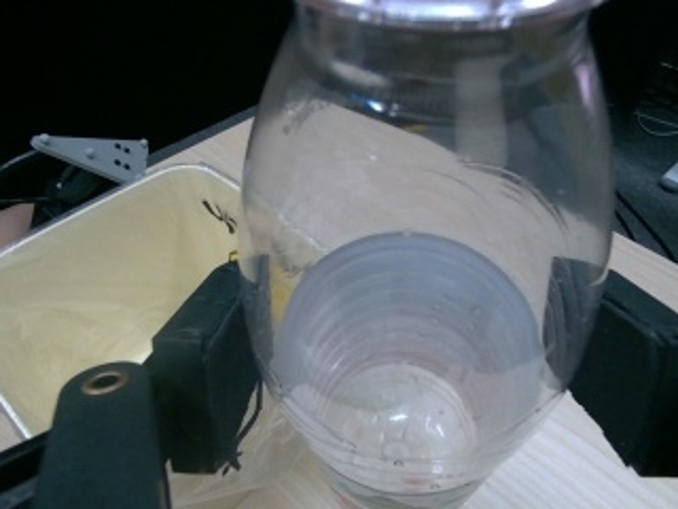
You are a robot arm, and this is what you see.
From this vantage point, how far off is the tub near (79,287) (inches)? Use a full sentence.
The tub near (79,287) is at a depth of 11.9 inches.
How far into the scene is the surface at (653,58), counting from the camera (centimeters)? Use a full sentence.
The camera is separated from the surface at (653,58) by 148.9 centimeters.
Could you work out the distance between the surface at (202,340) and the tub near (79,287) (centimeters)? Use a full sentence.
As the crow flies, the surface at (202,340) to the tub near (79,287) is 27.5 centimeters.
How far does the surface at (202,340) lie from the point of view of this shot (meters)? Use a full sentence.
The distance between the lens and the surface at (202,340) is 0.070 meters.
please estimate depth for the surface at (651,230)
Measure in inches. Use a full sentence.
The surface at (651,230) appears at a camera distance of 50.4 inches.
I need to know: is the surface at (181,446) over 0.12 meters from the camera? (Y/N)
N
